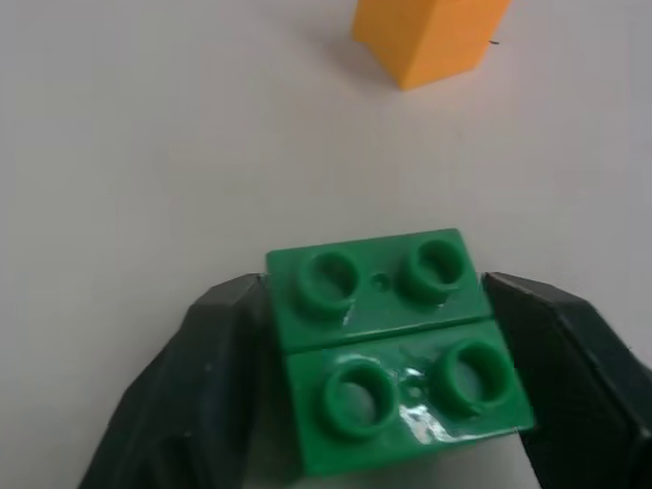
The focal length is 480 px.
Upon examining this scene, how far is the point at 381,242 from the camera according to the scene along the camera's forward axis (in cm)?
9.0

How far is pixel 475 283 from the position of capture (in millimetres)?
87

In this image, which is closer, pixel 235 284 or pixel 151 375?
pixel 151 375

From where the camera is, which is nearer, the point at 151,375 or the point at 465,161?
the point at 151,375

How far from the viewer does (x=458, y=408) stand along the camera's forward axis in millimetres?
73

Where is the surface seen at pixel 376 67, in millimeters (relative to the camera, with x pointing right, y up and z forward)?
(16, 54, 145)

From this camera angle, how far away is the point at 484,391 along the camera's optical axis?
3.00 inches

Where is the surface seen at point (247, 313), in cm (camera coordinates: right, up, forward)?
(-1.4, -1.2, 8.4)

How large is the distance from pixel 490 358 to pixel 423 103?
0.09m

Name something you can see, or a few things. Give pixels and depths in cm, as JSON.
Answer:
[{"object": "green cube", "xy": [399, 346], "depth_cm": 8.0}]

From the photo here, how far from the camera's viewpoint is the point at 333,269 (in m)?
0.09

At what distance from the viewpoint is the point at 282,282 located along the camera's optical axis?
85 millimetres

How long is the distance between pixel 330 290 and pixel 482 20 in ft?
0.30

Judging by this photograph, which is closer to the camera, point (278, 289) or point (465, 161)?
point (278, 289)

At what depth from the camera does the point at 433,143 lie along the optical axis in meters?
0.13

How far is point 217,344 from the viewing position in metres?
0.07

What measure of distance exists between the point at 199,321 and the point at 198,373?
0.01 metres
